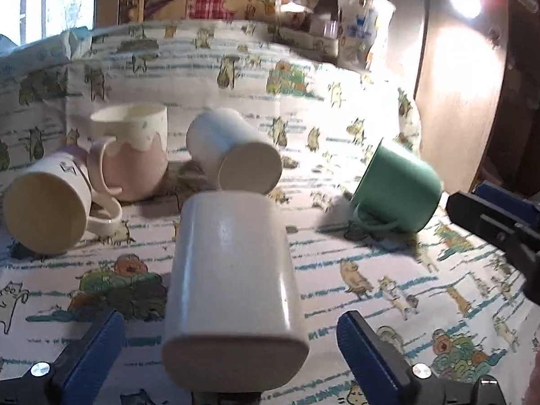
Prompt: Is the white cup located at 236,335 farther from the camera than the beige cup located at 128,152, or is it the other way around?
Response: The beige cup.

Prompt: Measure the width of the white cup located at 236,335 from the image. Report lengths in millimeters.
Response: Approx. 58 millimeters.

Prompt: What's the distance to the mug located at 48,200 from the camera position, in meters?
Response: Approx. 0.184 meters.

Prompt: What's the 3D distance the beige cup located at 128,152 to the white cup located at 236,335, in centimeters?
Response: Approx. 20.8 centimeters.

